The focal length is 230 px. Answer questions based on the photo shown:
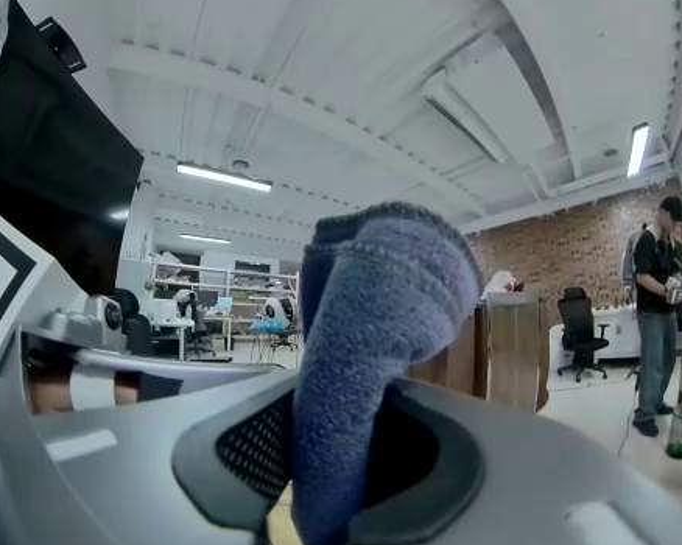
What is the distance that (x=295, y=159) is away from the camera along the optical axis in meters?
2.796

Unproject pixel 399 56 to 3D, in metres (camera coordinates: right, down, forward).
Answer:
(0.466, -1.665, 1.375)

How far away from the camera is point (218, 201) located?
396.1cm

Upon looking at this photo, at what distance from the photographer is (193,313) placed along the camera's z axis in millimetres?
3531

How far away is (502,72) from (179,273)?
609.8 cm

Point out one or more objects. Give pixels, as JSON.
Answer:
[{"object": "cloth", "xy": [372, 332]}]

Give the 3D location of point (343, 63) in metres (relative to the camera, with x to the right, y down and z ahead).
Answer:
(0.025, -1.648, 1.449)

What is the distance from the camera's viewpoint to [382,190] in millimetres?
3625

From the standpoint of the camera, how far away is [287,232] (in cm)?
532.5

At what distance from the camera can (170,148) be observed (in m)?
2.332

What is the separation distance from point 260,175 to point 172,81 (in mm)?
1762

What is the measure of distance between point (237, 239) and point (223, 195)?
1.501 meters

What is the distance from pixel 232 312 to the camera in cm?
481.3

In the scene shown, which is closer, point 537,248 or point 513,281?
point 513,281

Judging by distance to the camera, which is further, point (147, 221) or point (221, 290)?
point (221, 290)

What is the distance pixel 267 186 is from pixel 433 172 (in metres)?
2.275

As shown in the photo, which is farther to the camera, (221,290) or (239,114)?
(221,290)

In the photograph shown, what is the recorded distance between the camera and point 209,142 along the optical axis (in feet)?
7.623
